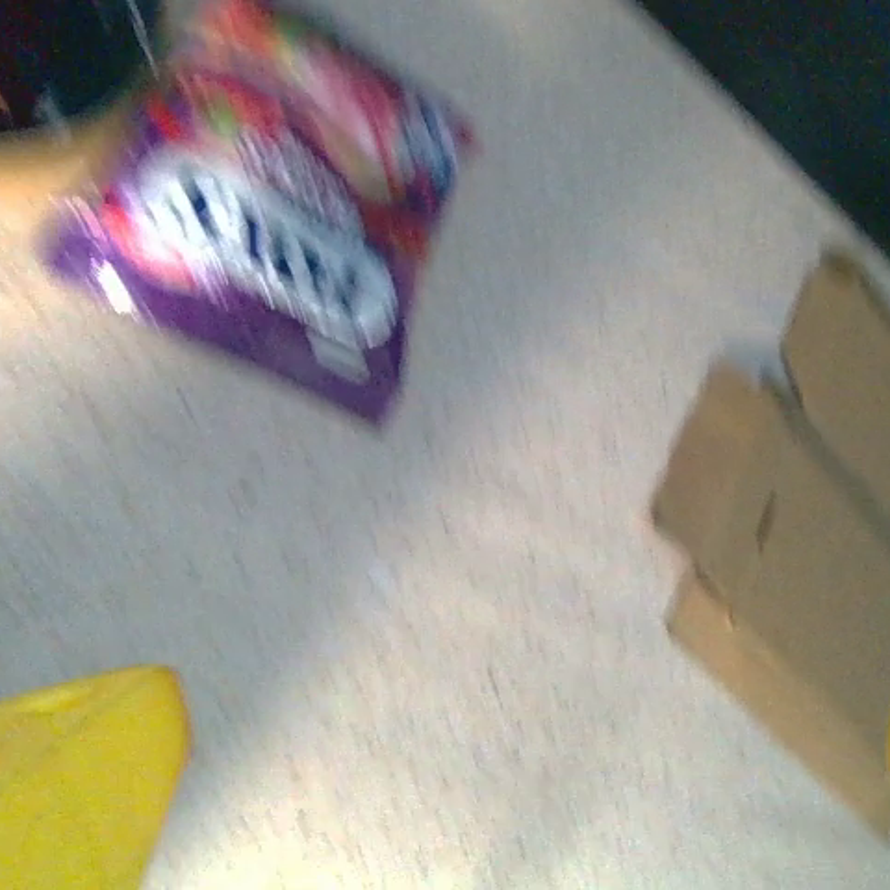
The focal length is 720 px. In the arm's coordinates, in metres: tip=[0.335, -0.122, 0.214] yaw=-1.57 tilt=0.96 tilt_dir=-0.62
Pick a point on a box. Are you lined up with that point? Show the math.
Box: pixel (803, 499)
Spot straight below the gripper: (155, 658)
Offset right in the image: about 0.395 m
Offset up in the image: about 0.100 m
Image right, in the arm's axes = (cos(yaw), sin(yaw)) = (cos(-1.57), sin(-1.57)) = (0.001, -1.000)
Image up, in the arm's axes = (-sin(yaw), cos(yaw)) = (1.000, 0.001)
Move = offset right * image right + offset up * image up = 0.395 * (0.001, -1.000) + 0.100 * (1.000, 0.001) = (0.100, -0.395) m
New position = tip + move = (0.335, -0.122) + (0.100, -0.395) = (0.435, -0.517) m
Length of the move = sqrt(0.100^2 + (-0.395)^2) = 0.407 m
Lined up (within 0.02 m)? 0.407 >= 0.02, so no
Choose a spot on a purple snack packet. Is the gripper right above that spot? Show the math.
Purple snack packet: pixel (262, 221)
Spot straight below the gripper: (155, 658)
Offset right in the image: about 0.009 m
Offset up in the image: about 0.156 m
Image right, in the arm's axes = (cos(yaw), sin(yaw)) = (cos(-1.57), sin(-1.57)) = (0.001, -1.000)
Image up, in the arm's axes = (-sin(yaw), cos(yaw)) = (1.000, 0.001)
Move = offset right * image right + offset up * image up = 0.009 * (0.001, -1.000) + 0.156 * (1.000, 0.001) = (0.156, -0.009) m
New position = tip + move = (0.335, -0.122) + (0.156, -0.009) = (0.491, -0.131) m
Length of the move = sqrt(0.156^2 + (-0.009)^2) = 0.156 m
Lined up (within 0.02 m)? 0.156 >= 0.02, so no
